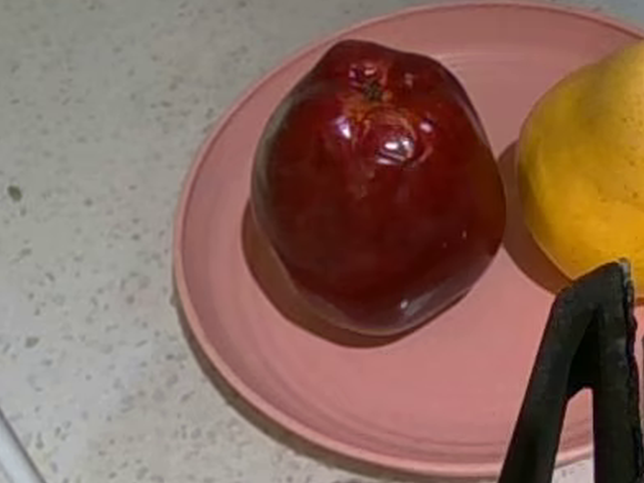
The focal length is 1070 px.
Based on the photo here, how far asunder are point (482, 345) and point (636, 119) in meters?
0.081

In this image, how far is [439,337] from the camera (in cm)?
30.9

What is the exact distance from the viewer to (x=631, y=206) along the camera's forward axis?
27.7 cm

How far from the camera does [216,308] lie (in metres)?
0.318

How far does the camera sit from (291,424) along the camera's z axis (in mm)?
288

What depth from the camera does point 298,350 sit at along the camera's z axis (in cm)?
31.2

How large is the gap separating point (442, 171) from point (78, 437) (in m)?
0.130

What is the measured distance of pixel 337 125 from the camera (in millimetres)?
265

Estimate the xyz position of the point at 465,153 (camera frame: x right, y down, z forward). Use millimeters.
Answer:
(37, -22, 272)

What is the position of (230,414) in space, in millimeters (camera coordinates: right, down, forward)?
(-25, 50, 310)

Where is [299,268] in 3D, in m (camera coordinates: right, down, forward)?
(-0.005, 0.008, 0.282)

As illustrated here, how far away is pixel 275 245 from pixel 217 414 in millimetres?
57

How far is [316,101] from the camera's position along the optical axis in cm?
27.0

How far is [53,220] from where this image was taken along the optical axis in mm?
365

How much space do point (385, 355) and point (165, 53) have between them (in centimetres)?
16.1

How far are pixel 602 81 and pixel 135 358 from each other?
15.7cm

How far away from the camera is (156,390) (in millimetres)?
318
